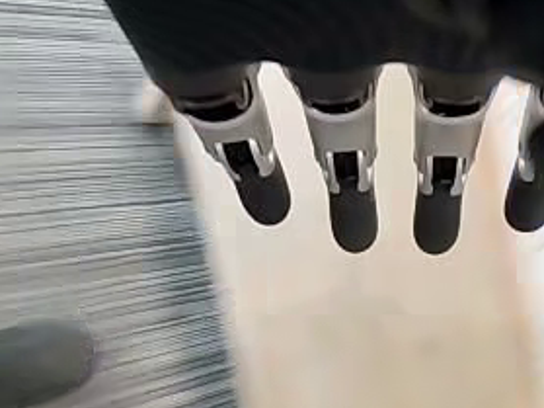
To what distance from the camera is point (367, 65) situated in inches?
3.51

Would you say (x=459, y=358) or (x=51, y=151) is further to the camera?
(x=51, y=151)

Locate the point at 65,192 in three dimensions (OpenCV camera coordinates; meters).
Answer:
(-0.173, -0.005, 0.589)

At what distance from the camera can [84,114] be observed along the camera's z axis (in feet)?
2.02

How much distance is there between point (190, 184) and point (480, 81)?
54.8cm

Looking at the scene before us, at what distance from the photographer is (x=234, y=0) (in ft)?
0.27

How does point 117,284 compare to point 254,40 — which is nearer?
point 254,40

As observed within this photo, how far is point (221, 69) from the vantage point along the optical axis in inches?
3.75

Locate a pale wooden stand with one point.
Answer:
[383,352]

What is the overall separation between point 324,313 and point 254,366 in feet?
0.36

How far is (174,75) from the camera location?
0.10 meters

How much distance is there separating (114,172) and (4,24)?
5.69 inches

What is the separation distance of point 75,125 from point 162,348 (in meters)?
0.21

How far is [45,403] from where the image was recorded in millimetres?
531

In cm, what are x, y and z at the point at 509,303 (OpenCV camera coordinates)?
(12.5, 5.1, 30.5)

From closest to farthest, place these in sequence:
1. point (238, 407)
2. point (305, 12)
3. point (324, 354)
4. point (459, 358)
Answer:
point (305, 12) → point (459, 358) → point (324, 354) → point (238, 407)

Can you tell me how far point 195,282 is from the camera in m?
0.61

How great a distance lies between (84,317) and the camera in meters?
0.56
